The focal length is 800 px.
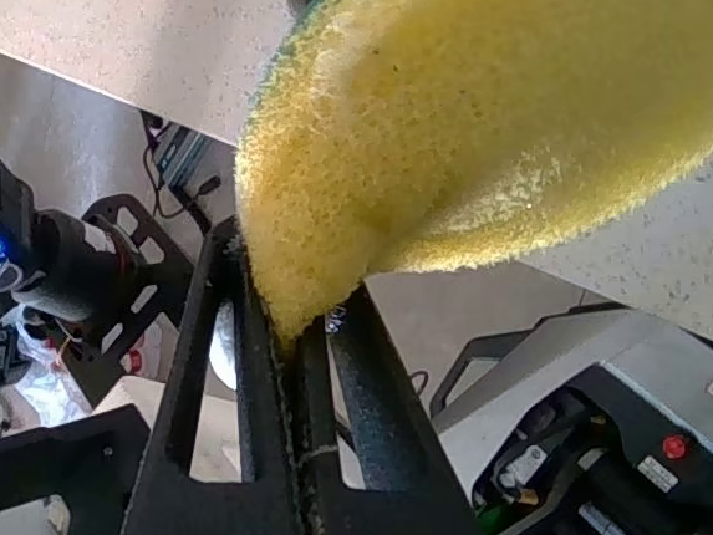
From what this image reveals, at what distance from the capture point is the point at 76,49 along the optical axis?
74.3cm

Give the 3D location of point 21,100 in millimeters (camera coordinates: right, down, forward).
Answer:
(-1180, -597, 2673)

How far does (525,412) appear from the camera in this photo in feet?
3.831

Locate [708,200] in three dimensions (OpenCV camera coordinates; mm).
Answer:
(153, -30, 395)

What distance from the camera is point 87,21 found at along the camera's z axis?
0.727 m

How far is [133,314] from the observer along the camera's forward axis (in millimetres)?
681

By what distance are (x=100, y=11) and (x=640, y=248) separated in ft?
1.713

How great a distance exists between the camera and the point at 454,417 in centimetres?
123.3

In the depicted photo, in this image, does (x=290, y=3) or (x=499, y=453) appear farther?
(x=499, y=453)

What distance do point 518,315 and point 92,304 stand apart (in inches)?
33.06

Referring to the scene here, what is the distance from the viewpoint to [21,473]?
0.319 metres

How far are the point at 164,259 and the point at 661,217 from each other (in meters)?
0.417

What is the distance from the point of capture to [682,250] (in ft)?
1.323

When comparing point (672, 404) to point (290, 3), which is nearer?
point (290, 3)

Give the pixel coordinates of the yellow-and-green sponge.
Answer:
(515, 61)

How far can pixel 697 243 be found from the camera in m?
0.399

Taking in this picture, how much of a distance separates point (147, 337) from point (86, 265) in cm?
9.1
